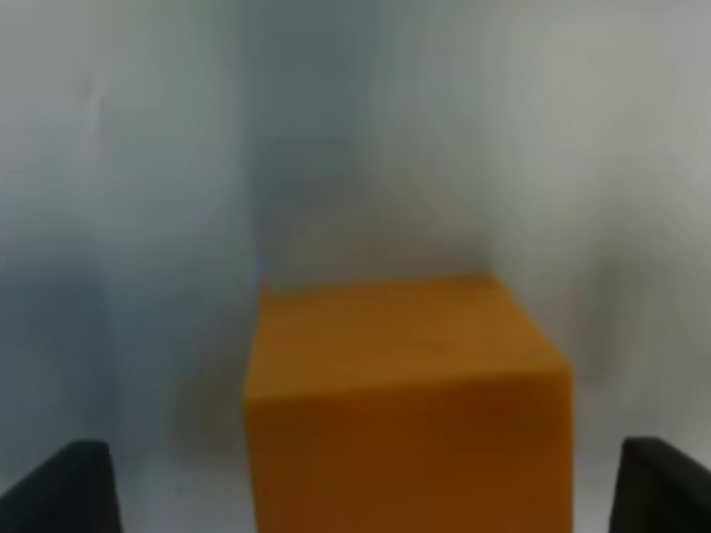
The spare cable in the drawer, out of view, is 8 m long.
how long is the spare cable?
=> The spare cable is 8 m long.
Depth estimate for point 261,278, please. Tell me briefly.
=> About 0.13m.
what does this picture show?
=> It shows a close-up of a plain orange block against a shiny grey surface, with two black gripper fingertips at the bottom edges.
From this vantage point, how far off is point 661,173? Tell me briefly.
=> About 0.13m.
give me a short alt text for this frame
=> An orange block on a blurry grey surface, with dark gripper tips at the lower corners.
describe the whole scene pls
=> An orange box-shaped block sits at the bottom centre, running off the lower edge of the frame. Behind it is a smooth grey surface with soft, blurry reflections. Black gripper tips poke in at the bottom left and bottom right.
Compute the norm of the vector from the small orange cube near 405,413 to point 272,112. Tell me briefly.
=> 0.06m or so.
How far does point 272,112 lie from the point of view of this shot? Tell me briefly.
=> About 0.12m from the camera.
